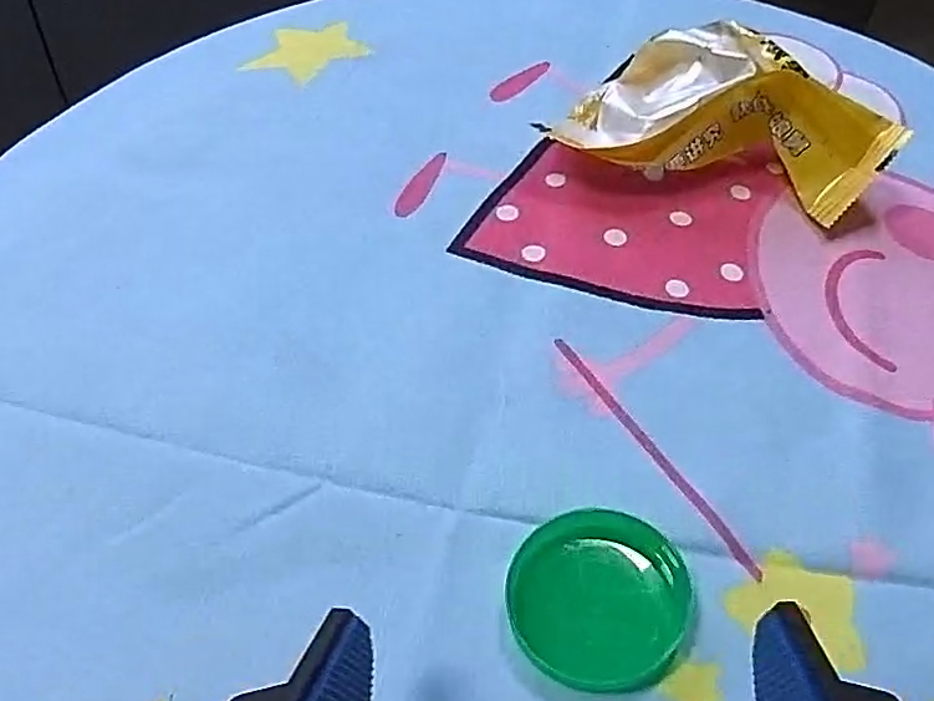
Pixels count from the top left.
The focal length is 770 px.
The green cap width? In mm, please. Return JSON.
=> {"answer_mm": 39}
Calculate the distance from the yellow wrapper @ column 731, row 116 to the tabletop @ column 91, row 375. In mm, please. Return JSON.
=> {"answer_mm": 202}
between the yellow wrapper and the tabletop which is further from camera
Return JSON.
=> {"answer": "yellow wrapper"}
